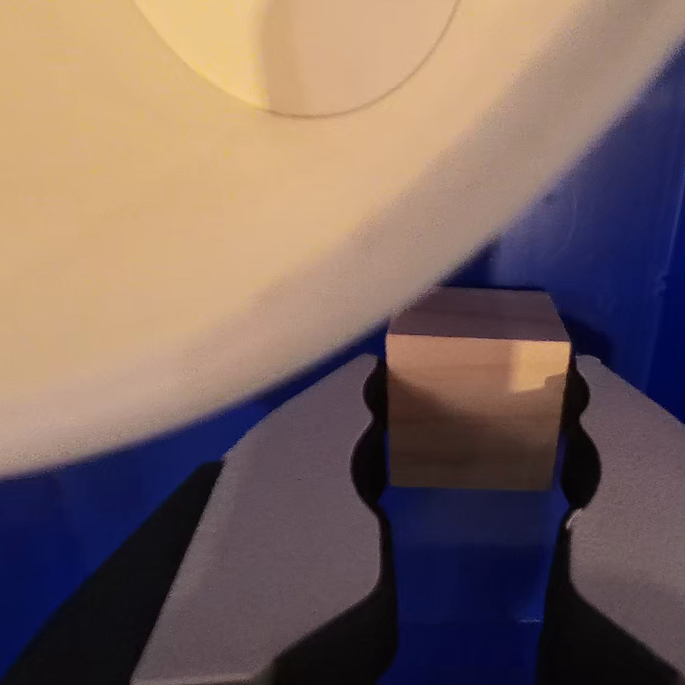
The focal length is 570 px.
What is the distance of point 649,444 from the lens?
0.09 metres

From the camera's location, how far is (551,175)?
4.5 centimetres

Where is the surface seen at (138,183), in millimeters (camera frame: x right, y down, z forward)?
(-25, -21, 89)

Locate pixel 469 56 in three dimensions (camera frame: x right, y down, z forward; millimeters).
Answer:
(22, -44, 92)

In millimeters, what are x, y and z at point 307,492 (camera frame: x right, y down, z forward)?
(-4, 23, 88)

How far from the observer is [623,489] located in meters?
0.08

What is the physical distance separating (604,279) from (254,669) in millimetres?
129

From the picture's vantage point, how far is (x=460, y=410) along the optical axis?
0.396 ft

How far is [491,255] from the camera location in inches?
5.94

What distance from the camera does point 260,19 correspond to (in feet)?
0.37

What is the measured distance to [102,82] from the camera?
104 mm

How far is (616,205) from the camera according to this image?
140 mm

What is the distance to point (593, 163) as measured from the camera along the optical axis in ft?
0.45
